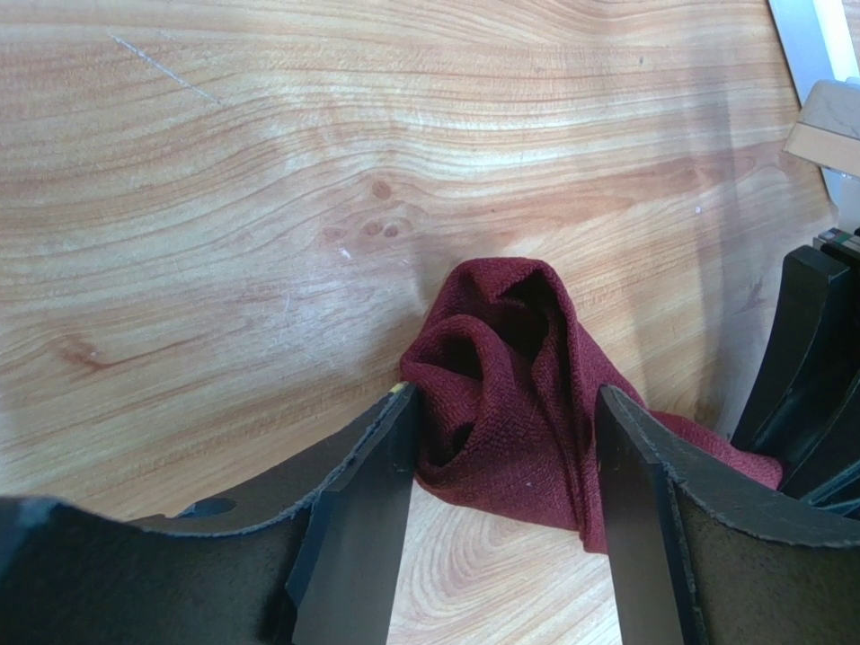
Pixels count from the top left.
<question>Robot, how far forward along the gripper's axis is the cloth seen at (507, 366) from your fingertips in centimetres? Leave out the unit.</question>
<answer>0.7</answer>
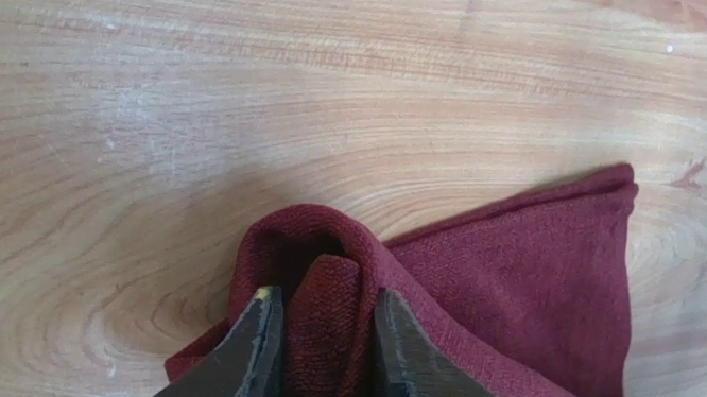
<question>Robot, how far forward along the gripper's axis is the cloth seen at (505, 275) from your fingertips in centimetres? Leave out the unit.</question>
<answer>5.1</answer>
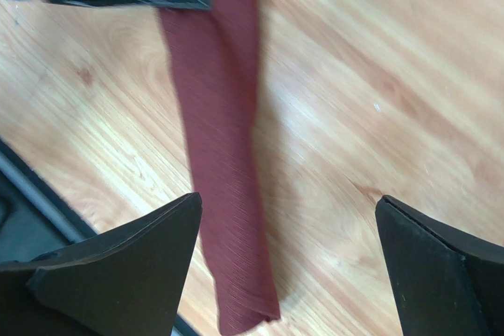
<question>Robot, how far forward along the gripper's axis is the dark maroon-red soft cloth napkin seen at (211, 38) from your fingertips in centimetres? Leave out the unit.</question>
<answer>12.8</answer>
